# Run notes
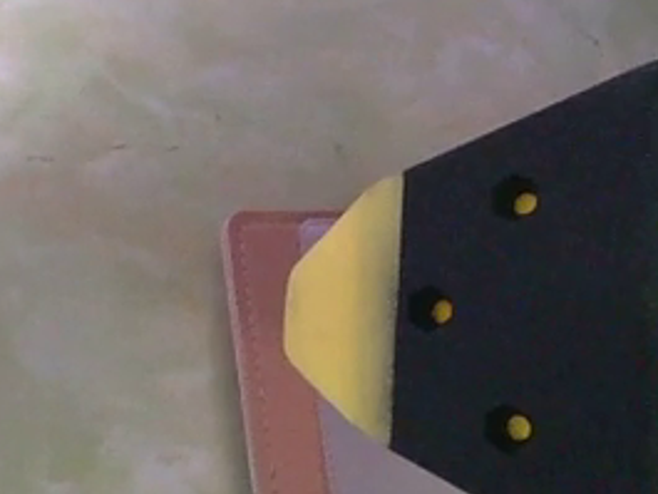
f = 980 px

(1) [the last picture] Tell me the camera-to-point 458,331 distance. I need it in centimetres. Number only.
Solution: 12.5
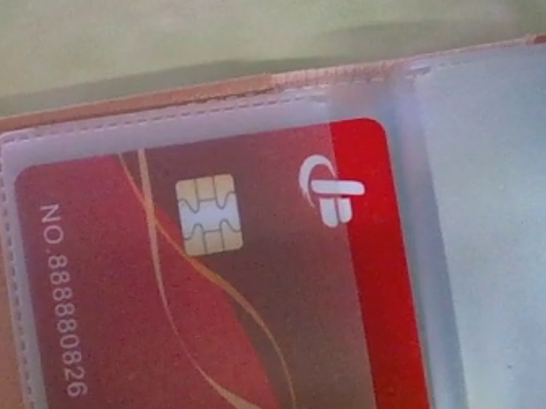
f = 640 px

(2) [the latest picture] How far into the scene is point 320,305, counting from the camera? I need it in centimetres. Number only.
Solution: 9.4
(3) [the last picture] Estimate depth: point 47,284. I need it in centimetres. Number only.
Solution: 8.7
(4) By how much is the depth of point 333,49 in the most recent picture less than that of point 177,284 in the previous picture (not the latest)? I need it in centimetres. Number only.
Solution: 9.7
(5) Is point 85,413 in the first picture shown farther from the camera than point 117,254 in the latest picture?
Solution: yes
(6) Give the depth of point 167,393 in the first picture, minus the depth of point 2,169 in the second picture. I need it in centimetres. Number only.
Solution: 10.9
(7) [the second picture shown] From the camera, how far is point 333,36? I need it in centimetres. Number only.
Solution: 10.7
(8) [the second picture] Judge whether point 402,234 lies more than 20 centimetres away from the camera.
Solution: no
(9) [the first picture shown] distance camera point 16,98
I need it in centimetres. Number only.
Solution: 20.5
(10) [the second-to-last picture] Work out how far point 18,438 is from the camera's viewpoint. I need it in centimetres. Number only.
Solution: 18.5
